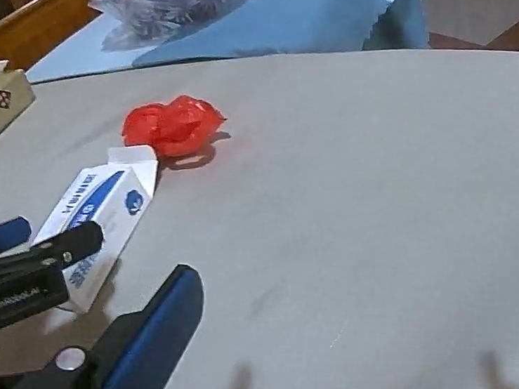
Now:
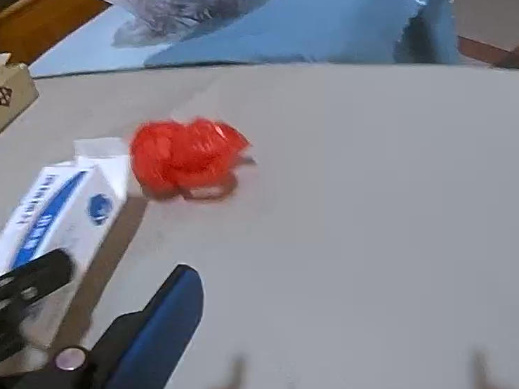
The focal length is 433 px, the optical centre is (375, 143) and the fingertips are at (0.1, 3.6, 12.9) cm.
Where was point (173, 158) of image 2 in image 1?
[160, 132]
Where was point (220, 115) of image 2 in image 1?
[200, 95]
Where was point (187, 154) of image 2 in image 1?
[171, 126]
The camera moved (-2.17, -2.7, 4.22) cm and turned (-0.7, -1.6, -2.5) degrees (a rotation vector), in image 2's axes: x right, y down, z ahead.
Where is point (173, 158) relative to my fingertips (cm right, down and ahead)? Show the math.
Same point in image 1: (160, 132)
Lens distortion: too large to triangulate
Depth by eye ≈ 25.0 cm
Right of the camera ≈ -12.7 cm
Down from the camera ≈ 1.0 cm
From the fingertips = (right, down, depth) − fingertips = (-12.7, 1.0, 25.0) − (0.1, 3.6, 12.9) = (-12.8, -2.6, 12.1) cm
Between the fingers? no
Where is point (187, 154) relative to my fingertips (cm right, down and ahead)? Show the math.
Same point in image 1: (171, 126)
Lens distortion: noticeable, but triangulation still works here
Without the rotation = (171, 126) rotated by (0.7, 1.6, 2.5) degrees = (186, 112)
Disparity in y = 112 − 154 = -42 px
Pixels from centre = 112 − 143 = -31 px
Depth = (focal length × move down − pixels from centre × move ahead) ÷ disparity = (433 × (-2.7) − (-31) × 4.22) ÷ (-42) = (-1169.1 − (-130.82)) ÷ (-42) = -1038.28 ÷ (-42) = 24.7 cm
Right of the camera ≈ -11.6 cm
Down from the camera ≈ 0.7 cm
From the fingertips = (right, down, depth) − fingertips = (-11.6, 0.7, 24.7) − (0.1, 3.6, 12.9) = (-11.7, -2.9, 11.8) cm
Between the fingers? no
